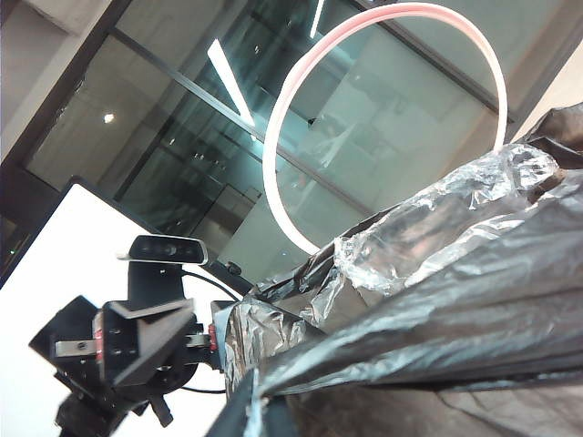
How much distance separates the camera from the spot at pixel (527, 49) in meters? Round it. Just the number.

2.7

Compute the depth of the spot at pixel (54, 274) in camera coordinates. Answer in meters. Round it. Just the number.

1.0

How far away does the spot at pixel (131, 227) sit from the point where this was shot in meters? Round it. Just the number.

1.0

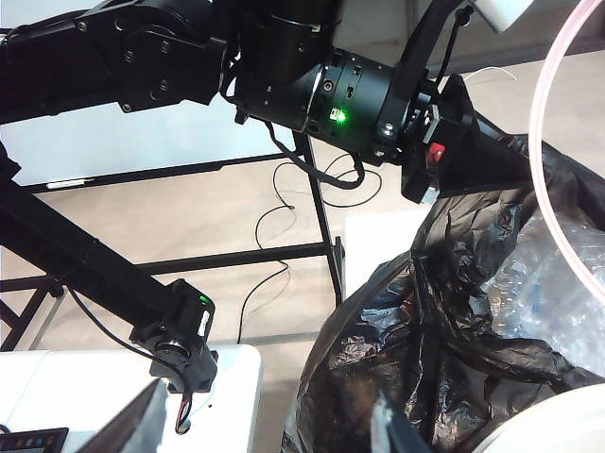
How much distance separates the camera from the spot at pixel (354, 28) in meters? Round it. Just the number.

2.5

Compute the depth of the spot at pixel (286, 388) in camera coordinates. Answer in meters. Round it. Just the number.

1.3

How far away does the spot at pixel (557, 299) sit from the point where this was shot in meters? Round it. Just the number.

0.3

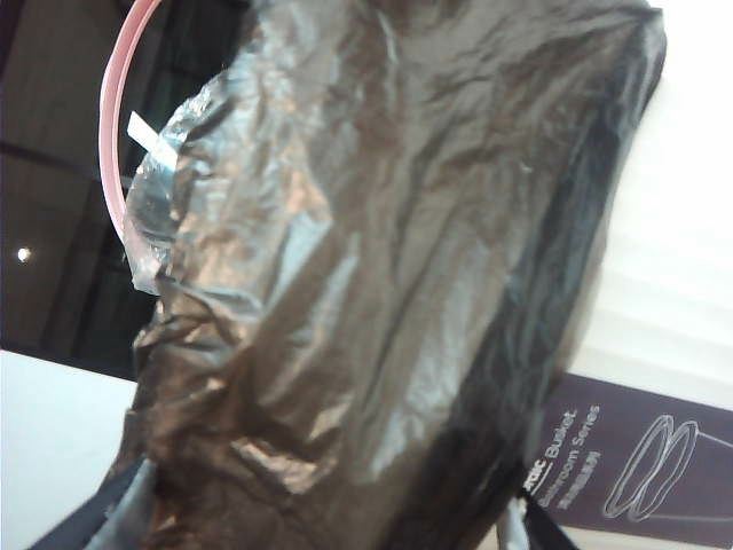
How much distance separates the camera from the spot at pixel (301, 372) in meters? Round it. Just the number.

0.1

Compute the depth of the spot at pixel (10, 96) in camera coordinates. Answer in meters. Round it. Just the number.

2.5

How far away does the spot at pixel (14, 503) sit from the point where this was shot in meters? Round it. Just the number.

1.0

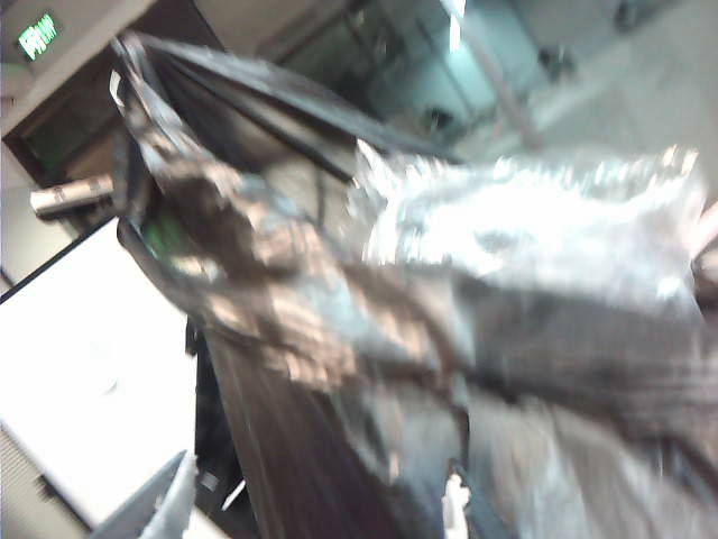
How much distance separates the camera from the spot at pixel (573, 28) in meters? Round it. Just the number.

2.6

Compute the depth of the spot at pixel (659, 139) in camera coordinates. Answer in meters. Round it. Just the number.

2.6

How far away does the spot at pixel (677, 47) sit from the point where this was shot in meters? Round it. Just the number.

2.5

